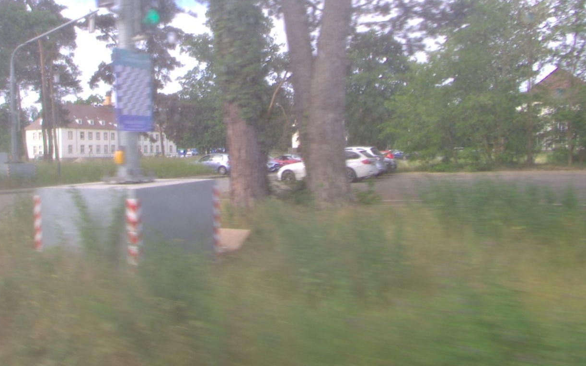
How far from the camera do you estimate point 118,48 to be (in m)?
4.78

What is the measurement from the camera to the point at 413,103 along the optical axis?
2921cm

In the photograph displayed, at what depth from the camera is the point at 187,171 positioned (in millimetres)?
29160

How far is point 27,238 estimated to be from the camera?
207 inches

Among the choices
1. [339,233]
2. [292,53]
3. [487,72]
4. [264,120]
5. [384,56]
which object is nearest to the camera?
[339,233]

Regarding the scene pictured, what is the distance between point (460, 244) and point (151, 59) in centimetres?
401

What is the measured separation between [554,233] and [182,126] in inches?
1231

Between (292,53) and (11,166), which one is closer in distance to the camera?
(292,53)

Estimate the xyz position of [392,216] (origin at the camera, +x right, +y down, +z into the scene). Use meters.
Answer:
(1.40, 0.46, 7.11)

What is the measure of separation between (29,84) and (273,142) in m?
63.8

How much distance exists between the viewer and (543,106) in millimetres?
24911

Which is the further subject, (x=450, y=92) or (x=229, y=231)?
(x=450, y=92)

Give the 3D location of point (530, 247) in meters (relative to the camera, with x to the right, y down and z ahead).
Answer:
(2.44, 0.64, 5.36)

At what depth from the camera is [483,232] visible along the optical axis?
5.68 meters

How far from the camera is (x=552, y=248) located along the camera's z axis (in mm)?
5455

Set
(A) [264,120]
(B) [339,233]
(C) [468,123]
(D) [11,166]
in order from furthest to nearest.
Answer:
1. (C) [468,123]
2. (D) [11,166]
3. (A) [264,120]
4. (B) [339,233]

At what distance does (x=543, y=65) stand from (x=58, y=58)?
5033 cm

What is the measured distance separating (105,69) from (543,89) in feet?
99.9

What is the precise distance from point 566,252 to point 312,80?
4.55m

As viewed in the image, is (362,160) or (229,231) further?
(362,160)

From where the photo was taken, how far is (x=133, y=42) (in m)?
4.82

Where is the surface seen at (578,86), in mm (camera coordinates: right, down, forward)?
(13131, -4392, 23878)

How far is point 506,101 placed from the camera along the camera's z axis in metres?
24.9
